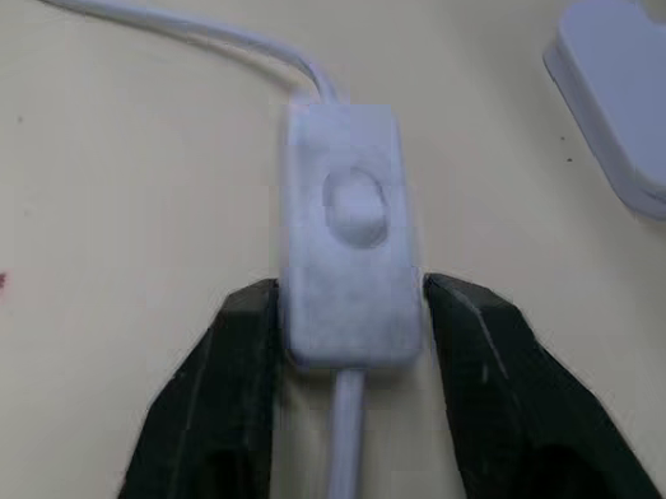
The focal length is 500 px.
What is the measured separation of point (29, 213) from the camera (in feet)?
0.326

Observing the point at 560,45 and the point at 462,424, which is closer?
the point at 462,424

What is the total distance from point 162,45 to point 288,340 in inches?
3.34

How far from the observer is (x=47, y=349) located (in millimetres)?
89

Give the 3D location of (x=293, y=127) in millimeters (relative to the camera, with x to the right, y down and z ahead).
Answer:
(-8, -24, 99)

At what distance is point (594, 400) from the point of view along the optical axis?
6.6 cm

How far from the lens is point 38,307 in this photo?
0.092 meters

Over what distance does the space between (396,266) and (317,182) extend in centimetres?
2.2

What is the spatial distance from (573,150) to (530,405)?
97 mm

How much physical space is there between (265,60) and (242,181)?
3.7cm

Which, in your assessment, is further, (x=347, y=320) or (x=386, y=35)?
(x=386, y=35)

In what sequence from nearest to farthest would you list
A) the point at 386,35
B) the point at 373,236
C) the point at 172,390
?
the point at 172,390 < the point at 373,236 < the point at 386,35

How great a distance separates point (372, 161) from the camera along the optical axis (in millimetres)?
99

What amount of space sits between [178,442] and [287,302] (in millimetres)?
33

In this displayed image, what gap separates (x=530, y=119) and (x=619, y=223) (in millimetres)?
36

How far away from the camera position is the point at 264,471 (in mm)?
69

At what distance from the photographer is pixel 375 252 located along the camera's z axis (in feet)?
0.299

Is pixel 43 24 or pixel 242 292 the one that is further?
pixel 43 24

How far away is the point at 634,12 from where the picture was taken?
5.46 inches

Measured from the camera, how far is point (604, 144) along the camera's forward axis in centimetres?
13.6

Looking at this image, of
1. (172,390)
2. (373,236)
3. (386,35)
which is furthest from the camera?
(386,35)

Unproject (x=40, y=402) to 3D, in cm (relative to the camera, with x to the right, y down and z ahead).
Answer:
(-5.2, 2.8, 8.5)

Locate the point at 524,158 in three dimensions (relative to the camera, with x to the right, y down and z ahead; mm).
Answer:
(50, -24, 132)
